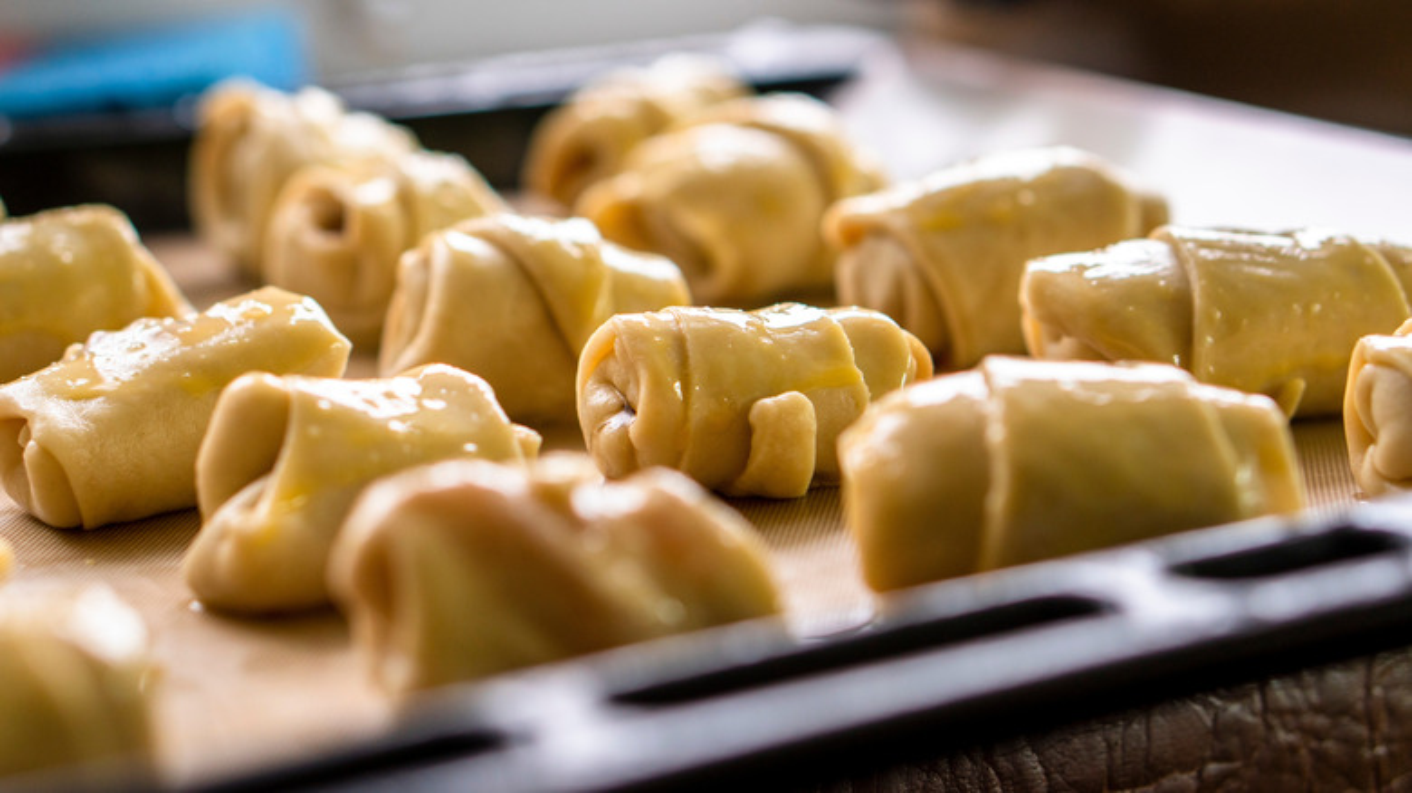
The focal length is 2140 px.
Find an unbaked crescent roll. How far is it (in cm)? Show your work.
Position in the image: (1052, 466)
Edges: (846, 487), (1291, 437)
Size in the image = √((1291 - 846)² + (487 - 437)²) = 448 px
True size ≈ 7.1 cm
Distance from the camera = focal length × true size / size in the image = 2140 × 7.1 / 448 = 33.9 cm
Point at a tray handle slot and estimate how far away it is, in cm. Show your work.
Position in the image: (871, 649)
Edges: (618, 703), (1110, 605)
Size in the image = √((1110 - 618)² + (703 - 605)²) = 502 px
True size ≈ 6.7 cm
Distance from the camera = focal length × true size / size in the image = 2140 × 6.7 / 502 = 28.6 cm
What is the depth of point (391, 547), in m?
0.302
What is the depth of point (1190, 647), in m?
0.285
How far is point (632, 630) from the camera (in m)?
0.308
